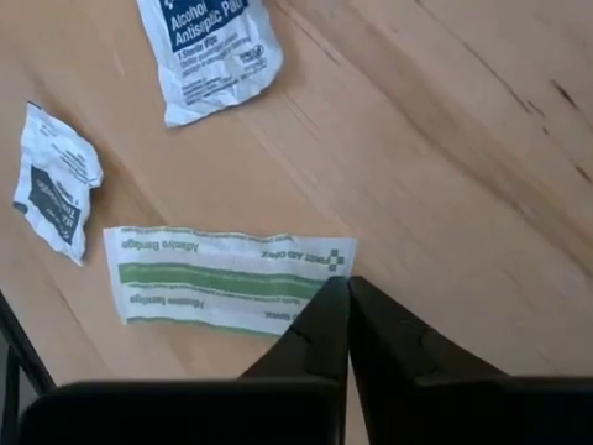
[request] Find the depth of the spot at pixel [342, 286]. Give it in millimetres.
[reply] roughly 99 millimetres
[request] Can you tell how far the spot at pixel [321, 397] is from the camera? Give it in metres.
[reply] roughly 0.035 metres
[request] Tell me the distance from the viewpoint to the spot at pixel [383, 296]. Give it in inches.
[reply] roughly 3.5 inches
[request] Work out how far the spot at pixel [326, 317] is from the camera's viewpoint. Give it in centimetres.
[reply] roughly 7.9 centimetres
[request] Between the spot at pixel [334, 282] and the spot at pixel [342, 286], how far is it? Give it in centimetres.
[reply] roughly 0.3 centimetres
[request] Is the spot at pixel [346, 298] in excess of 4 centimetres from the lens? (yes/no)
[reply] yes
